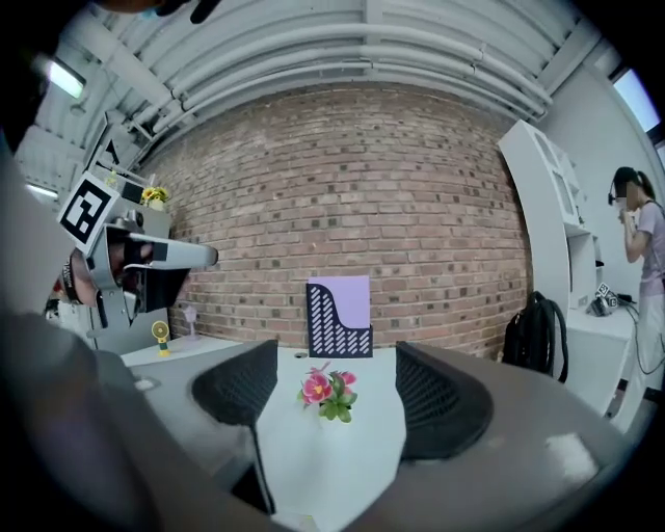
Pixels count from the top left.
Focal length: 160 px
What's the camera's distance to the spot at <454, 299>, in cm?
63.4 centimetres

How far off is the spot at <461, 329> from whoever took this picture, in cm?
62.0 centimetres

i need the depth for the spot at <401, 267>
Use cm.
66.6 centimetres

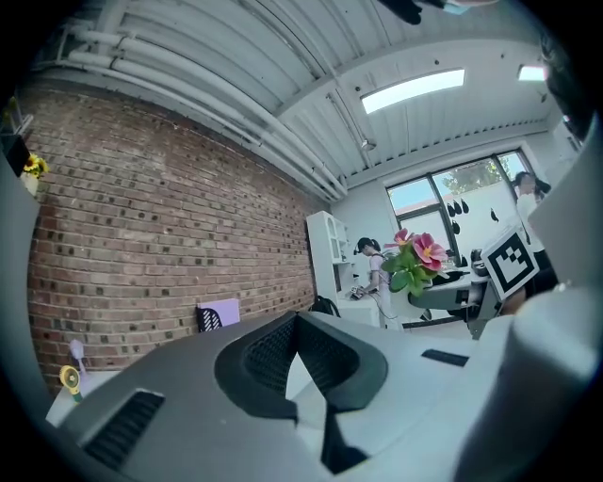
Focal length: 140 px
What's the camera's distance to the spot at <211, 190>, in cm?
92.8 centimetres

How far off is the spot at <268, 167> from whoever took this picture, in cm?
156.8 centimetres

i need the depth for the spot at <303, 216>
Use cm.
193.0 centimetres

